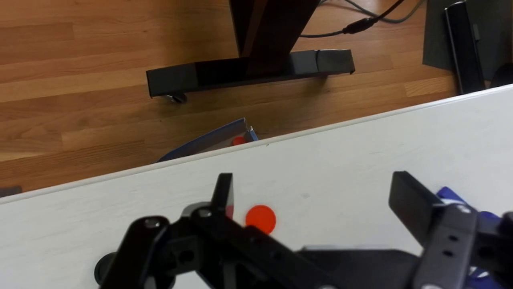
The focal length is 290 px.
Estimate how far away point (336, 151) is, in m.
0.34
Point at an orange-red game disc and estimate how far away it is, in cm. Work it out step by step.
Pixel: (261, 217)
Edges: (247, 212), (275, 223)
Size in pixels = √((275 - 247)² + (223 - 212)²) = 30 px
Physical size ≈ 3.2 cm
Depth = focal length × physical size / size in pixels = 290 × 3.2 / 30 = 30.9 cm
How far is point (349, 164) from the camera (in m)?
0.34
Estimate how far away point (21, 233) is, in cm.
27.2
